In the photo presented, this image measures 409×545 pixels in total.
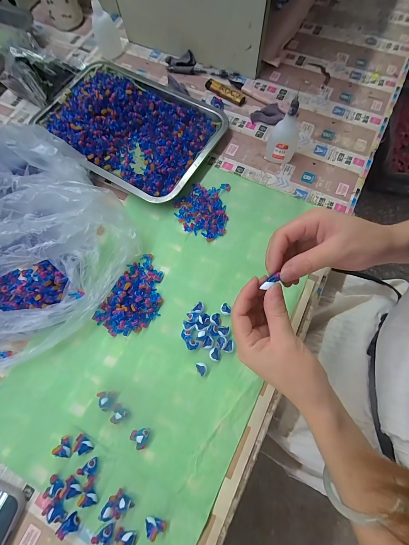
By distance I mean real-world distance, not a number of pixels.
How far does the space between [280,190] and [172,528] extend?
455 millimetres

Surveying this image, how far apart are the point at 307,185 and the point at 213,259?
0.196 m

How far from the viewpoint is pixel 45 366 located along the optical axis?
0.321m

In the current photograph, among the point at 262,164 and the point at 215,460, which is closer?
the point at 215,460

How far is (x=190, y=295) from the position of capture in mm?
342

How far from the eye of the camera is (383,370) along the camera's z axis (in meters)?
0.267

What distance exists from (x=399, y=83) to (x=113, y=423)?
723 millimetres

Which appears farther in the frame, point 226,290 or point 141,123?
point 141,123

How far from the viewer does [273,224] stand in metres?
0.372

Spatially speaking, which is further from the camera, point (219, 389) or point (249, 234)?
point (249, 234)

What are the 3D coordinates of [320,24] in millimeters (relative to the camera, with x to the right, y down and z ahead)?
(239, -513, 503)

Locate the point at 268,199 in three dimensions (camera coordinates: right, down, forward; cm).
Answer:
(10.2, -11.6, 38.6)

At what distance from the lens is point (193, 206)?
380 mm

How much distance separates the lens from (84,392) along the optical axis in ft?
1.017

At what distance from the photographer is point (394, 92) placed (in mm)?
441

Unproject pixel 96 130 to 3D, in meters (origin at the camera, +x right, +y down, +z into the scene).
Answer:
(-0.184, -0.241, 0.413)

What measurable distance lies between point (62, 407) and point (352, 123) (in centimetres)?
62.5

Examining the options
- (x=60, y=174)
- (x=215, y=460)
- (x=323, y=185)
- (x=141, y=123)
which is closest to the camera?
(x=215, y=460)

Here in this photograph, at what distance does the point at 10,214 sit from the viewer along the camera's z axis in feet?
0.915

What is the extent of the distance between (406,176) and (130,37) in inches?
47.26

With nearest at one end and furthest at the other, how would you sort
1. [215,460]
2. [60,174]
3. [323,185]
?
1. [215,460]
2. [60,174]
3. [323,185]

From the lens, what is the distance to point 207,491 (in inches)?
10.65

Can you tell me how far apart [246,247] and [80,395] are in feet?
0.977
